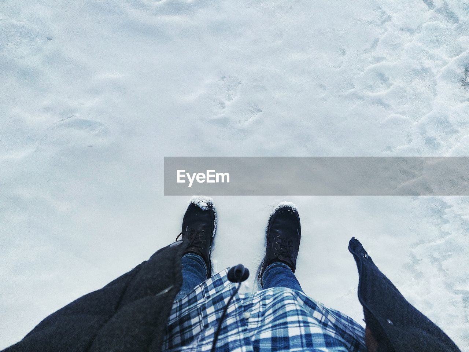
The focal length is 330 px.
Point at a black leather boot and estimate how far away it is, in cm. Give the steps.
Pixel: (281, 238)
Edges: (261, 285), (289, 204)
Apparent span = sqrt((289 - 261)^2 + (285 - 204)^2) = 86 px
Physical span: about 27.5 cm
Depth = focal length * physical span / apparent span = 330 * 27.5 / 86 = 105.5 cm
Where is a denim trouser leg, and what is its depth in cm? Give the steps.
Pixel: (192, 273)
Edges: (184, 296), (198, 255)
Apparent span = sqrt((198 - 184)^2 + (296 - 255)^2) = 43 px
Physical span: about 12.4 cm
Depth = focal length * physical span / apparent span = 330 * 12.4 / 43 = 95.2 cm
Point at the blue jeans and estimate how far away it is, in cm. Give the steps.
Pixel: (199, 275)
Edges: (183, 273), (295, 277)
Apparent span = sqrt((295 - 183)^2 + (277 - 273)^2) = 112 px
Physical span: about 32.7 cm
Depth = focal length * physical span / apparent span = 330 * 32.7 / 112 = 96.3 cm
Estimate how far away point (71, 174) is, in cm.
109.4
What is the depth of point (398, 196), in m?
1.091
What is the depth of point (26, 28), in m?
1.121
